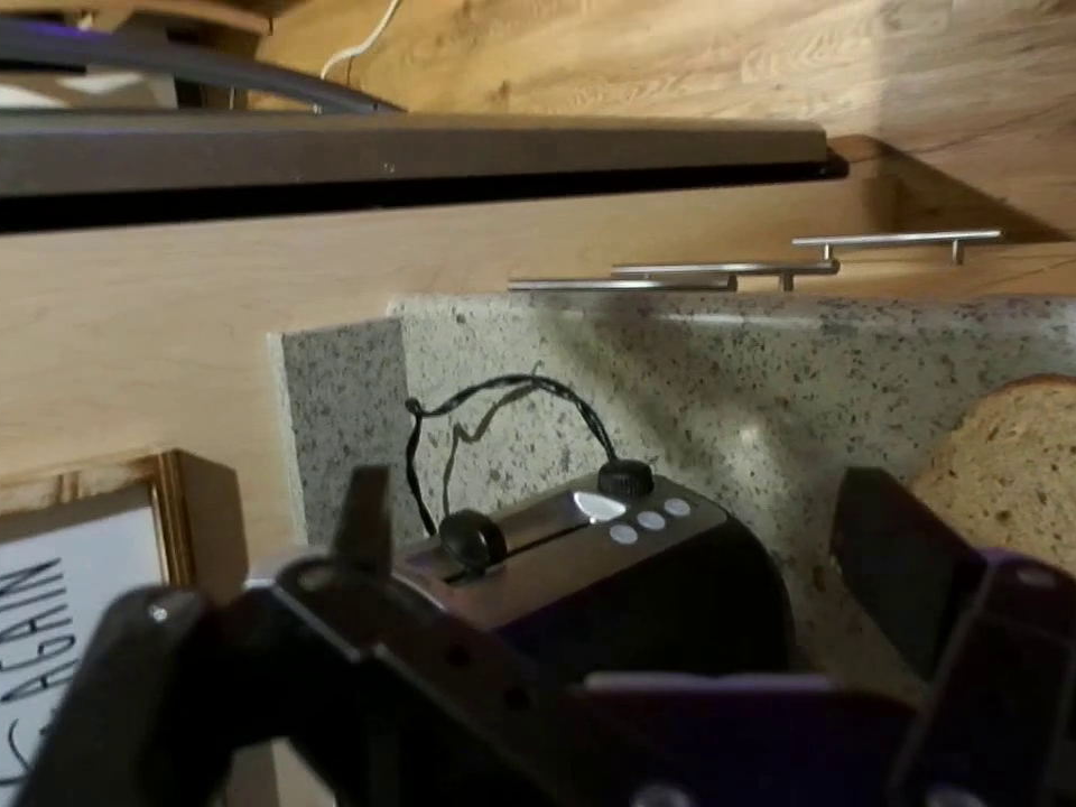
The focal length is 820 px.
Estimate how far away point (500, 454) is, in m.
0.545
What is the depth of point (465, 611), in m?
0.328
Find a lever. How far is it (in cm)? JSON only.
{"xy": [471, 543], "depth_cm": 35.9}
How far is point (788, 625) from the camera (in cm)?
40.4
